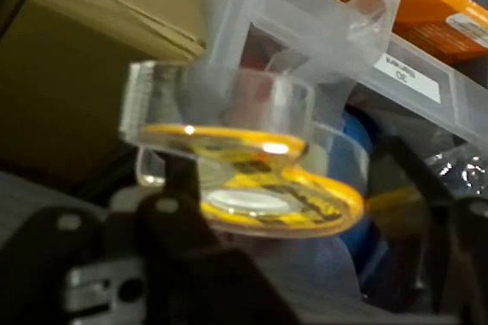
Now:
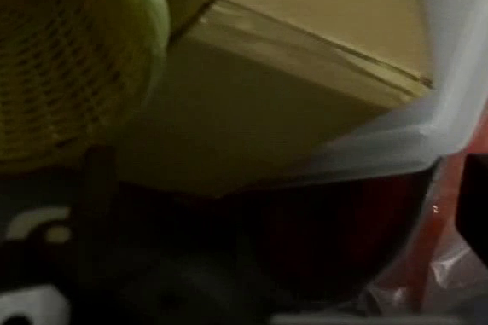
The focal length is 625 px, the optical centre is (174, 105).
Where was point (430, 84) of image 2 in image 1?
[204, 46]
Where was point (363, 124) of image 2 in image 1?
hidden
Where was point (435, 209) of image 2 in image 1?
hidden
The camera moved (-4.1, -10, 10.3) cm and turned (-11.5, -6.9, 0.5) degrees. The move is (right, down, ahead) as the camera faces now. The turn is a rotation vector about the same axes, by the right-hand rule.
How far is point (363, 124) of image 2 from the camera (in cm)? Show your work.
In image 1: hidden, so can't triangulate
Depth by eye ≈ 26.5 cm
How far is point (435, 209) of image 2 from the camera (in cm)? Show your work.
In image 1: hidden, so can't triangulate
Depth by eye ≈ 29.2 cm
